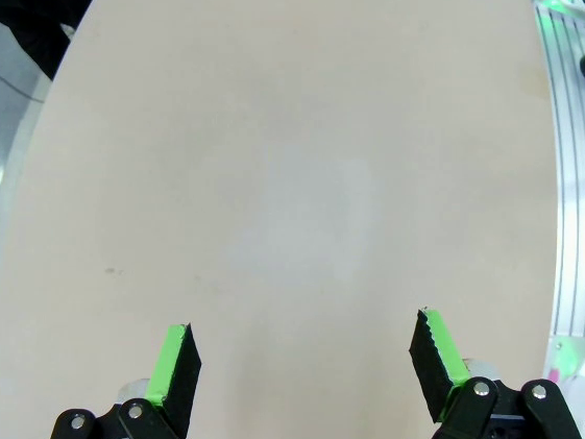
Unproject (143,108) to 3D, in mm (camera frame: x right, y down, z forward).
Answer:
(-162, -122, 381)

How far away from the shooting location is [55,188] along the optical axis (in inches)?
14.70

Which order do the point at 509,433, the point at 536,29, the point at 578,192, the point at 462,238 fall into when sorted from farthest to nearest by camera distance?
1. the point at 578,192
2. the point at 536,29
3. the point at 462,238
4. the point at 509,433

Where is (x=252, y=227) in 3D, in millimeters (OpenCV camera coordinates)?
(-36, 7, 343)

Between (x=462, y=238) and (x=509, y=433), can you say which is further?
(x=462, y=238)

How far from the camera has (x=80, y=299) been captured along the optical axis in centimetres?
34.4

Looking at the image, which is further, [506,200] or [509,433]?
[506,200]

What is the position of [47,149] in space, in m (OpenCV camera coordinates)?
(-0.295, -0.087, 0.386)

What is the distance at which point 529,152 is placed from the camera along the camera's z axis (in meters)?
0.334

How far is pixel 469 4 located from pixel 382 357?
41.3 cm

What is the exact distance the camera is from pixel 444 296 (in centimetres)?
31.4

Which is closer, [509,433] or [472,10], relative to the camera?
[509,433]

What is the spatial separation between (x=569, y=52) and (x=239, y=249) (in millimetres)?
685

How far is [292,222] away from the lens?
34.0cm

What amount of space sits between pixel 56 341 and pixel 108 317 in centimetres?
7.8

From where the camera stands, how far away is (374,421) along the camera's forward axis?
0.296 metres

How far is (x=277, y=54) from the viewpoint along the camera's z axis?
14.92 inches

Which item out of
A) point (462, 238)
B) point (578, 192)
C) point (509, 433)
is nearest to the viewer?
point (509, 433)

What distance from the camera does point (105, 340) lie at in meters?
0.333

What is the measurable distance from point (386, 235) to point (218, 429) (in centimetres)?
23.5

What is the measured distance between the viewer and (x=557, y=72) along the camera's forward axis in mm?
515

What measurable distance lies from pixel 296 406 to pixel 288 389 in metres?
0.017

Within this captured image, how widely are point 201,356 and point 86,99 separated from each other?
325 millimetres
